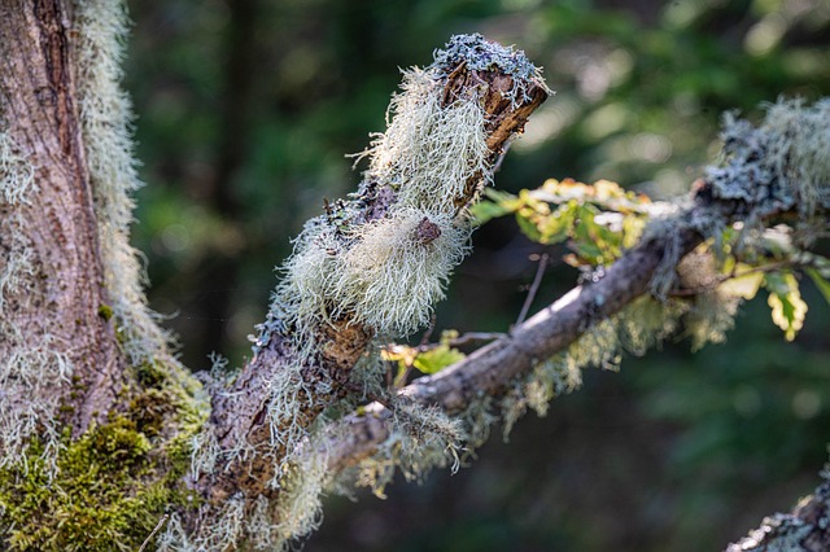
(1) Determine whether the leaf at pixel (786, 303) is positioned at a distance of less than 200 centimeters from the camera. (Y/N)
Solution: Y.
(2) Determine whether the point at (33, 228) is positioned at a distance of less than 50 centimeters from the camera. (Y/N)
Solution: N.
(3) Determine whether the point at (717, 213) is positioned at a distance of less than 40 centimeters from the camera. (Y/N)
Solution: N.
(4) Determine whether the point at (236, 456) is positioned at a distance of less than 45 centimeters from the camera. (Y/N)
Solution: N.
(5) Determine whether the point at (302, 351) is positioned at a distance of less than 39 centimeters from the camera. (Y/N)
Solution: N.
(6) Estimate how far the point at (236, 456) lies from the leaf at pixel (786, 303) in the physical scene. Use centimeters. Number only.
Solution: 43.1
